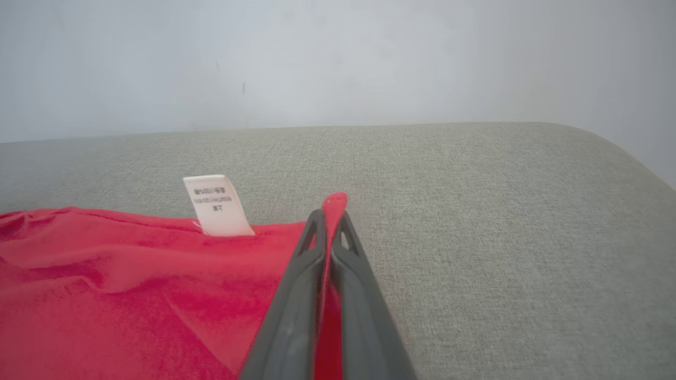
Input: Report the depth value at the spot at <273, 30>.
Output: 14 inches, roughly.
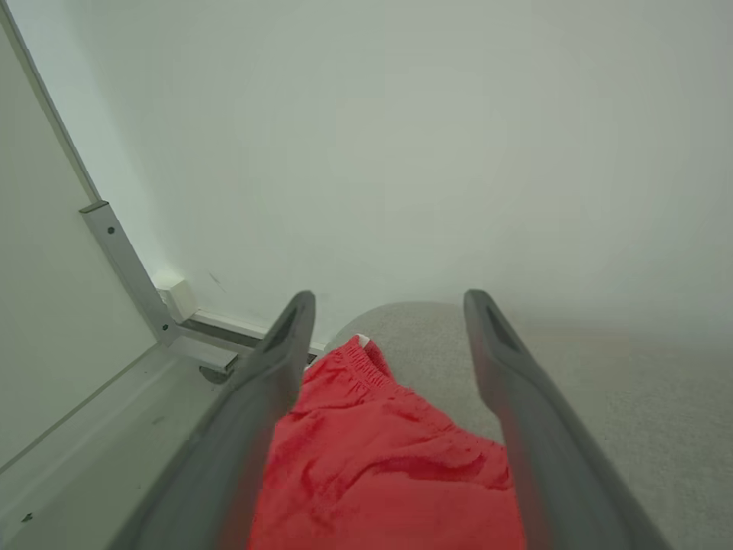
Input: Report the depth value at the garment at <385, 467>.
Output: 7 inches, roughly.
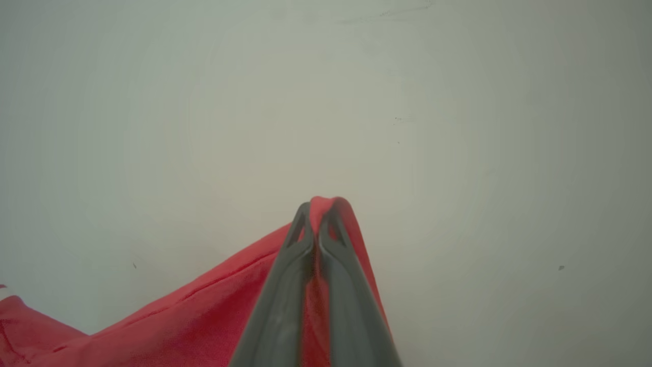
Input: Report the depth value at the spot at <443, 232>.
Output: 11 inches, roughly.
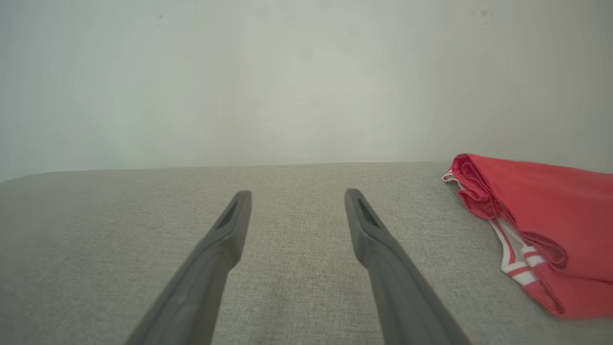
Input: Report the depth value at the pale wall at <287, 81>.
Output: 18 inches, roughly.
